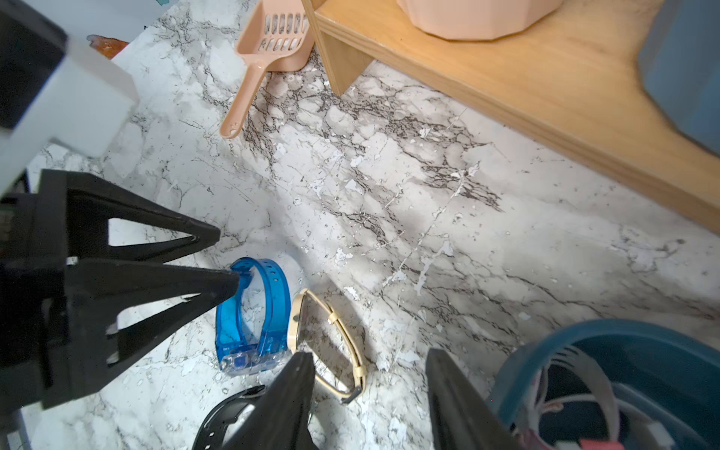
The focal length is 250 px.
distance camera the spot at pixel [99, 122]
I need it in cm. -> ~7.7cm
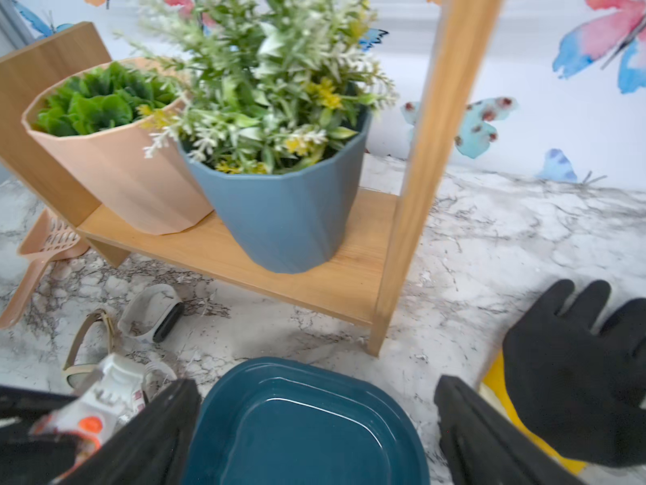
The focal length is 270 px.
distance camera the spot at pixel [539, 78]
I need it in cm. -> ~35.8cm
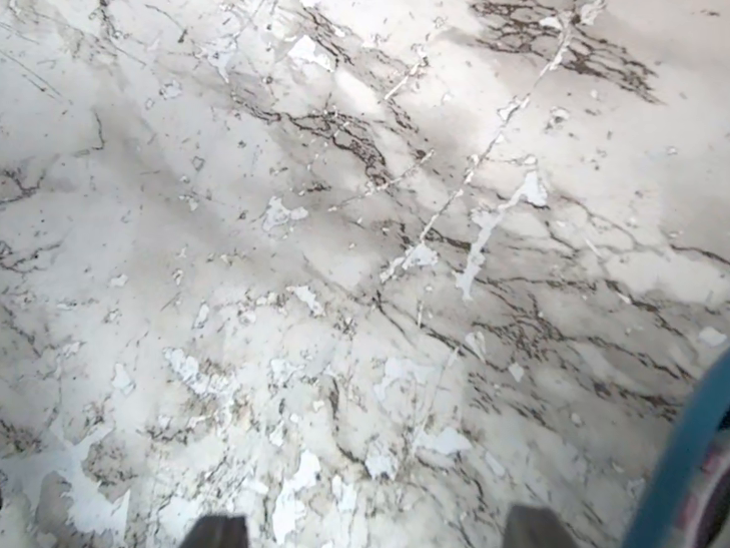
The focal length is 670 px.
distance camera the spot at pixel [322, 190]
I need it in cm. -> ~22.3cm
